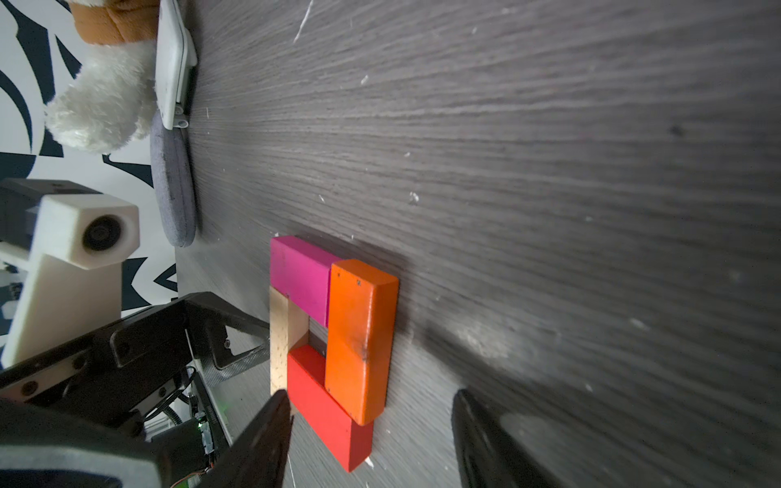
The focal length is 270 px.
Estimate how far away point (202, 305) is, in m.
0.196
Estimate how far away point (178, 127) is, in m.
0.335
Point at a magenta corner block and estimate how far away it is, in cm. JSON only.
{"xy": [302, 263], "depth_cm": 13.8}
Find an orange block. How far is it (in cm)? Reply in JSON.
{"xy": [364, 290], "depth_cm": 10.6}
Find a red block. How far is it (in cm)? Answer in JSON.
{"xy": [345, 438], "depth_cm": 12.5}
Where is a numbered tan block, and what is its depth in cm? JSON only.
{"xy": [289, 322], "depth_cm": 15.7}
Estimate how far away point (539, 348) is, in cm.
7.6
